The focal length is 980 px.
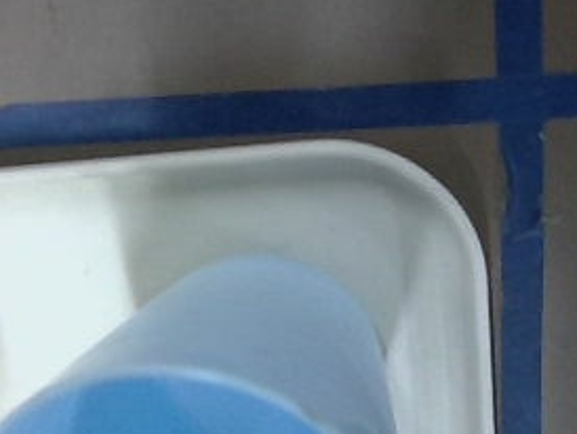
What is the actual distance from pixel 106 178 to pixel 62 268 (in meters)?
0.026

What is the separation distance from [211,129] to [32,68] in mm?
41

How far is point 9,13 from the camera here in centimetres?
21.5

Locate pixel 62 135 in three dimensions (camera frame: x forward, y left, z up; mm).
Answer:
(224, 51, 18)

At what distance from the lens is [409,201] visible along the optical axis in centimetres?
21.7

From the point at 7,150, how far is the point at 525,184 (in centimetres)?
11.8

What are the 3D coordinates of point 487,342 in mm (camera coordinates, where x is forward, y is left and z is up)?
(219, -45, -28)

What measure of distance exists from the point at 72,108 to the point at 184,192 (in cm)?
3.1

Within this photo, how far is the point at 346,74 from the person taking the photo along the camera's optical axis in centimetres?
21.3

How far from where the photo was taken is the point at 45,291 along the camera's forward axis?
23.5 centimetres

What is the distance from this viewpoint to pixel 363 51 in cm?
21.1

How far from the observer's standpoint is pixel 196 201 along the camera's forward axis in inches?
8.79

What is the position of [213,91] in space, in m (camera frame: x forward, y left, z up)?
(0.217, 0.016, 0.028)

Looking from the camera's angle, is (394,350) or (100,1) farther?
(394,350)

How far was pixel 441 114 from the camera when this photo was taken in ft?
0.703

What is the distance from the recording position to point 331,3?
20.8 cm

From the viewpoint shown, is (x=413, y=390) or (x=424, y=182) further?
(x=413, y=390)

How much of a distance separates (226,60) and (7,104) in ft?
0.166

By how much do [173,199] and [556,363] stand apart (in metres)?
0.100

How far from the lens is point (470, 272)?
215 millimetres
